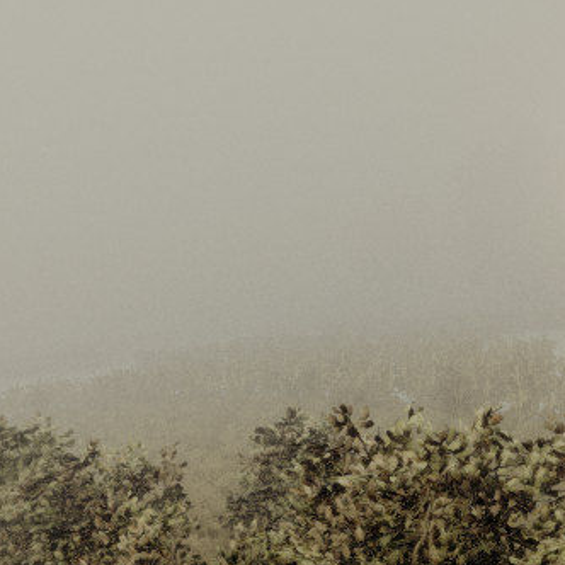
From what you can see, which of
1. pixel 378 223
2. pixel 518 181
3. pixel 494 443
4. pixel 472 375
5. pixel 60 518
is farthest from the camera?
pixel 378 223

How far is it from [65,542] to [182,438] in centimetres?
1320

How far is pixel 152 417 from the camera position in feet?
73.4

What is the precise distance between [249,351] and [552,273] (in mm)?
33470

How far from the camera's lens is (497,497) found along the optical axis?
4.72m

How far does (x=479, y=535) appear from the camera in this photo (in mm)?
4480

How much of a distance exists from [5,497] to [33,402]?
74.1 ft

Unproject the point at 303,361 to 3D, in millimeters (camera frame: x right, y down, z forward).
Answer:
(1124, 4103, 26763)

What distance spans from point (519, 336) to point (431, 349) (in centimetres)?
1926

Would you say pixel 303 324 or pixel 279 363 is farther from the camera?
pixel 303 324

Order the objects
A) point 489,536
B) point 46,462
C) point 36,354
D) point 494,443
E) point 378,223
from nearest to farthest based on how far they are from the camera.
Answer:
point 489,536, point 494,443, point 46,462, point 378,223, point 36,354

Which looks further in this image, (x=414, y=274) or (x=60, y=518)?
(x=414, y=274)

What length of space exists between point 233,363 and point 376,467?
25221 millimetres

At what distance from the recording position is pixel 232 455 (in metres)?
15.4

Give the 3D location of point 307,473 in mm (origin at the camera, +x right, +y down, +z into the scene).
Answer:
(283, 2166, 5831)

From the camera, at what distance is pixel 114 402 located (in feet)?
93.8

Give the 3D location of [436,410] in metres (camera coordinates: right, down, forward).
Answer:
(5.65, 4.76, 18.99)

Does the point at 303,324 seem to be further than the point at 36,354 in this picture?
No

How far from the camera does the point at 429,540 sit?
3.92 meters

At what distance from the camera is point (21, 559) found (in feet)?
24.3
